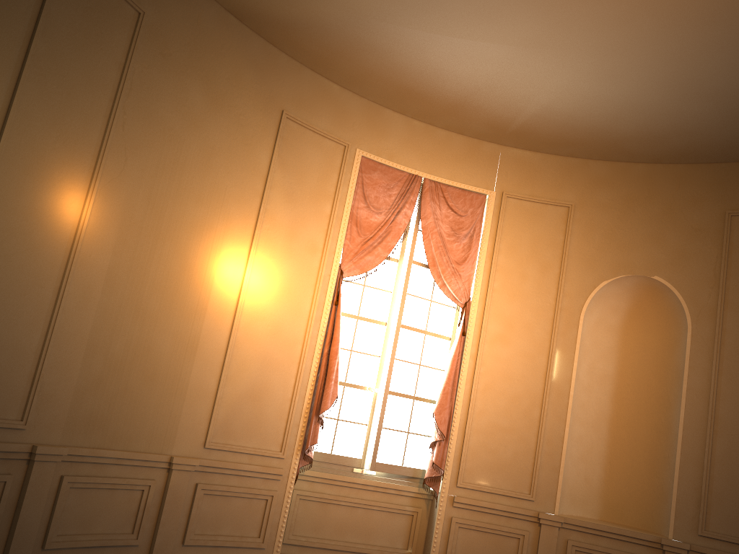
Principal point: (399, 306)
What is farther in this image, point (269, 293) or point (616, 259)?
point (616, 259)

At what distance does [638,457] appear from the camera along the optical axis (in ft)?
19.5

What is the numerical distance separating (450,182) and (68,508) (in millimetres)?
4141

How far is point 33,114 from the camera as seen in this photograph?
3.62m

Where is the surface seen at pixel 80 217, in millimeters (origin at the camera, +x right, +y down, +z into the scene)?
(-1992, -557, 4001)

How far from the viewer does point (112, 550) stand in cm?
434

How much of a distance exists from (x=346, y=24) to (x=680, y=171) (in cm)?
337

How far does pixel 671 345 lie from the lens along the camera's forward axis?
5953 mm

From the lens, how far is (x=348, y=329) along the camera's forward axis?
231 inches

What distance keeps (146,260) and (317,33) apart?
87.5 inches

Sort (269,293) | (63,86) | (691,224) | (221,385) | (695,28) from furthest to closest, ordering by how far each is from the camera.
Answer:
(691,224) → (269,293) → (221,385) → (695,28) → (63,86)

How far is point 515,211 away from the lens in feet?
20.3

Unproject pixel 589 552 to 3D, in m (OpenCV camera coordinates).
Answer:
(1.63, 2.11, 5.47)

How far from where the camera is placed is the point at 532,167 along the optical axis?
6.29 meters

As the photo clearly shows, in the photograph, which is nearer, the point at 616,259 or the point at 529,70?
the point at 529,70

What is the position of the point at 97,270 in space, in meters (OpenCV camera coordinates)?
(-1.95, -0.24, 4.14)

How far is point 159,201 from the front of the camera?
14.9 feet

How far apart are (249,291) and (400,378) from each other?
1628 millimetres

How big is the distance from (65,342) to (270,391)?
168 centimetres

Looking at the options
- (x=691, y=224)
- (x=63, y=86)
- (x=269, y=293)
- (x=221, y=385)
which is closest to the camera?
(x=63, y=86)

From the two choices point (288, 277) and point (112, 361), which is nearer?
point (112, 361)

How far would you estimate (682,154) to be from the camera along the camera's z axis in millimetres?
5868

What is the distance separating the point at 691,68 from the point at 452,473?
377 cm
